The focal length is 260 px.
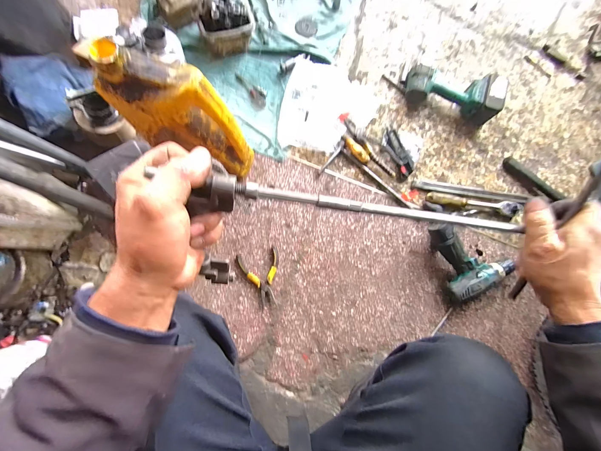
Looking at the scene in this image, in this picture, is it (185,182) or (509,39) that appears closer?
(185,182)

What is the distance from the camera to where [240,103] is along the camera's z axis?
70.4 centimetres

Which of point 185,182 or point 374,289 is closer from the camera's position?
point 185,182

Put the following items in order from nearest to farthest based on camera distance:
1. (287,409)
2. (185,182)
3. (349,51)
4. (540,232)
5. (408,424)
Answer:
(185,182) < (540,232) < (408,424) < (287,409) < (349,51)

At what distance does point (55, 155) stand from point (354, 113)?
0.699 metres

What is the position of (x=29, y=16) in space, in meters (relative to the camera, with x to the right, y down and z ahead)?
(-0.628, -0.484, 0.607)

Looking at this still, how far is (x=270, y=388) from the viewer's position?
0.602m

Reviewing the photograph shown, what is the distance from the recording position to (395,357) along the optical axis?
0.347m

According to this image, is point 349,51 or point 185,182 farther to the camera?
point 349,51

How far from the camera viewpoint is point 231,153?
1.860 feet

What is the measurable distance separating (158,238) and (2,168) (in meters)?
0.470

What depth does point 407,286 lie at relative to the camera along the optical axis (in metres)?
0.665

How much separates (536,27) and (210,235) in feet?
3.888

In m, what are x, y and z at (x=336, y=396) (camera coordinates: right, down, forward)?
(0.084, 0.399, 0.612)

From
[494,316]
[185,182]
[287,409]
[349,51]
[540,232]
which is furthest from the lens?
[349,51]

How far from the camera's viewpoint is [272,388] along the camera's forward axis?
0.602 metres

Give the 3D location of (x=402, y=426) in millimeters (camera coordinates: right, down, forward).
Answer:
(118, 233, 303)

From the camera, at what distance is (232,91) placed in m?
0.709

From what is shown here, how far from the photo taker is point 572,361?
0.257m

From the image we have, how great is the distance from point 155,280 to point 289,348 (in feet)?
1.658

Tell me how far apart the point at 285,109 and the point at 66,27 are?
0.606 meters

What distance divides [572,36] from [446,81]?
0.459m

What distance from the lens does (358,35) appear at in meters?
0.766
